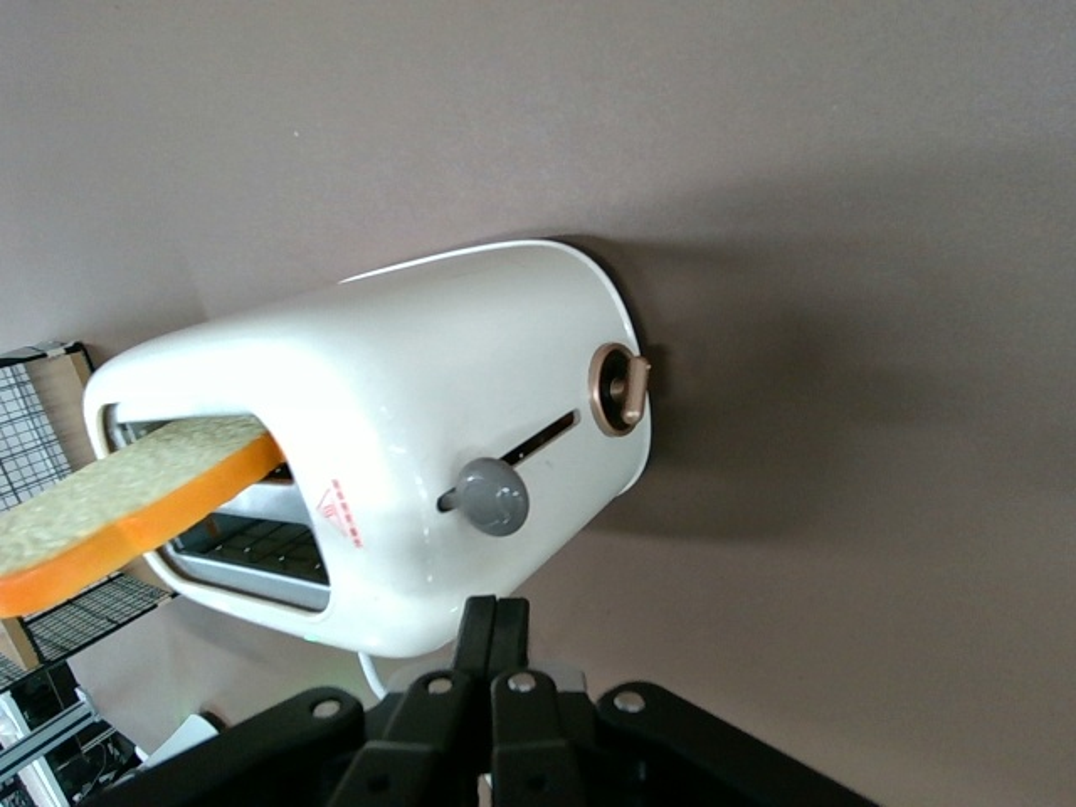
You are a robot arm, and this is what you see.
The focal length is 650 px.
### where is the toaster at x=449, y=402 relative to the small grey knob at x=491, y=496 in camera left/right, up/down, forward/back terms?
1.5 centimeters left, 2.7 centimeters up, 1.6 centimeters forward

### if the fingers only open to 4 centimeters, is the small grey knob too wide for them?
no

